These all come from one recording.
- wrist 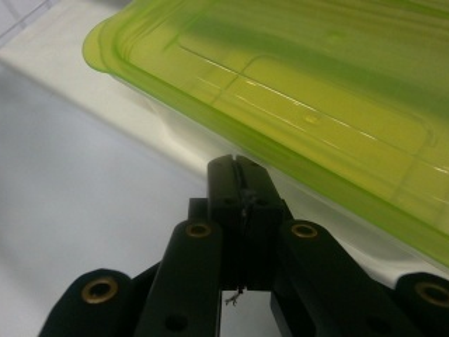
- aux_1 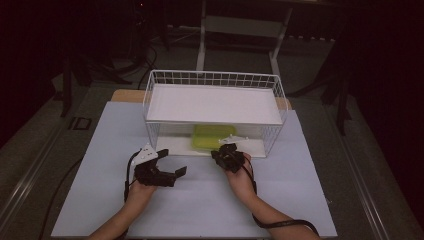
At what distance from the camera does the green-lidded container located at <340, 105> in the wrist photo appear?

15.2 cm

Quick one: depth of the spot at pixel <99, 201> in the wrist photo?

15.0 cm

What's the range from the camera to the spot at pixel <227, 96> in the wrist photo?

15.9 cm

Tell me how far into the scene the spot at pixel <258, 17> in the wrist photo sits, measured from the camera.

18.7 cm

